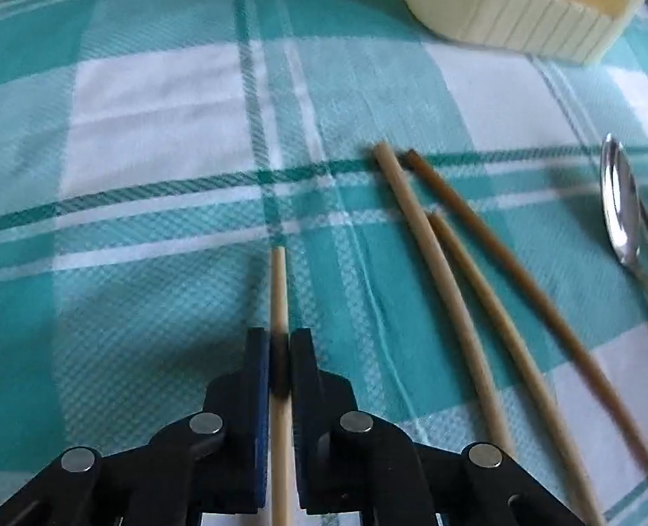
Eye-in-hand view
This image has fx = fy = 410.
<question>Q: distance between the spot at pixel 245,331 and the teal-and-white checked cloth at 144,72?
(A) 12.3 cm (B) 6.3 cm (C) 3.2 cm</question>
<answer>(A) 12.3 cm</answer>
<question>Determine the additional camera distance of the spot at pixel 316,32 over the spot at pixel 245,331.
(A) 3.0 cm (B) 5.5 cm (C) 1.6 cm</question>
<answer>(B) 5.5 cm</answer>
<question>Say whether the spot at pixel 484,381 sits closer to the lens than the teal-and-white checked cloth at 144,72 does.
(A) Yes (B) No</question>
<answer>(A) Yes</answer>
